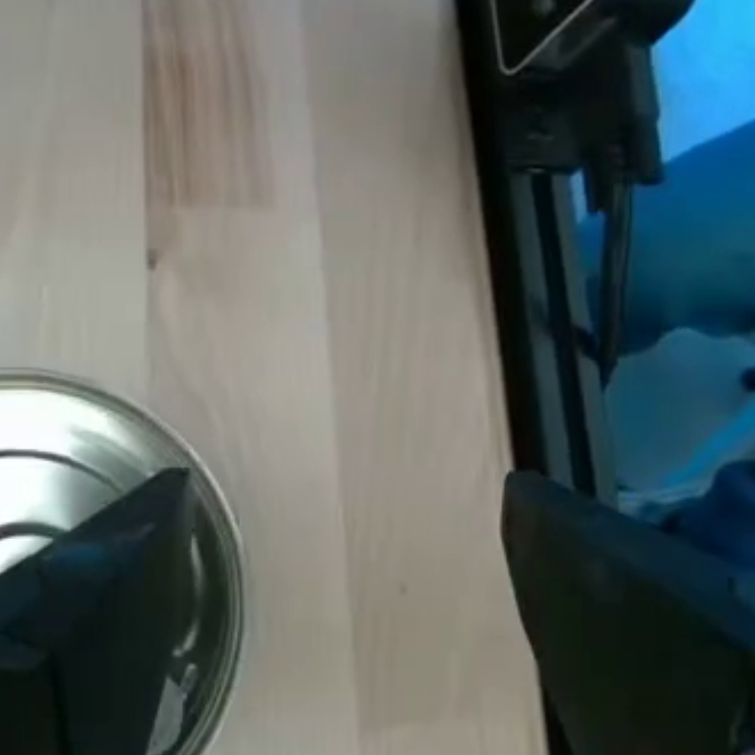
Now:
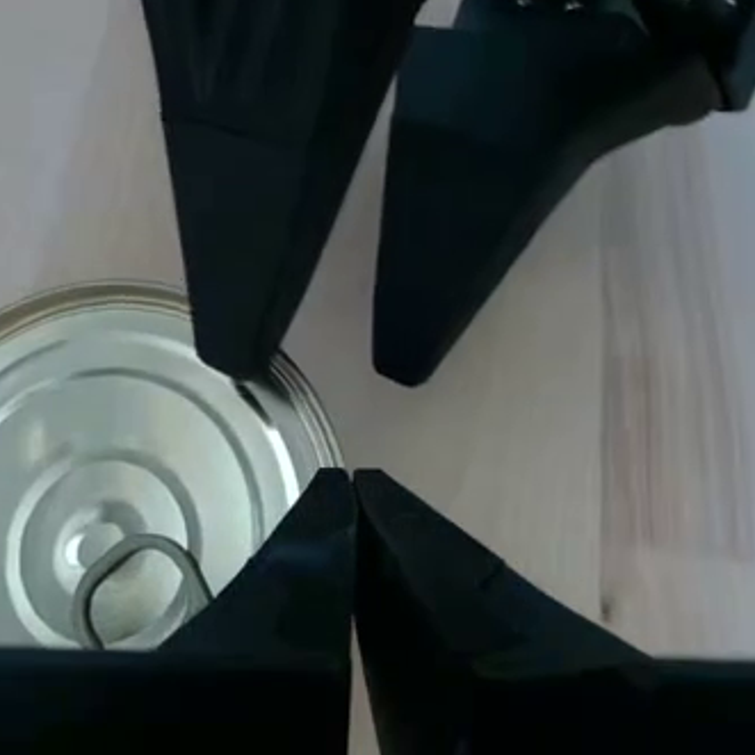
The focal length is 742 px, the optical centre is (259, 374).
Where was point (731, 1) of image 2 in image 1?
moved
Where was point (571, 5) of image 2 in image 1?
out of view
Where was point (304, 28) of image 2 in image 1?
moved
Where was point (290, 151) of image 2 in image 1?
moved
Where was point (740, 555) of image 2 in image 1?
[261, 204]
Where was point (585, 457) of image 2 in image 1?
[128, 140]
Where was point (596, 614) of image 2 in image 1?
[142, 264]
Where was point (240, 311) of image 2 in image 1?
moved
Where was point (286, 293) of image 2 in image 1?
moved
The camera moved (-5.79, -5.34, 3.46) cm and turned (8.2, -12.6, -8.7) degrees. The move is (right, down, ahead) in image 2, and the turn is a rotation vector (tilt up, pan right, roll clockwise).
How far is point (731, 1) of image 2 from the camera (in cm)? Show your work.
Match in image 1: it moved, so can't triangulate
Estimated depth ~ 13.8 cm
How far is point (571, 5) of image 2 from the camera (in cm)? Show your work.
Match in image 1: out of view, so can't triangulate
Estimated depth ~ 13.7 cm
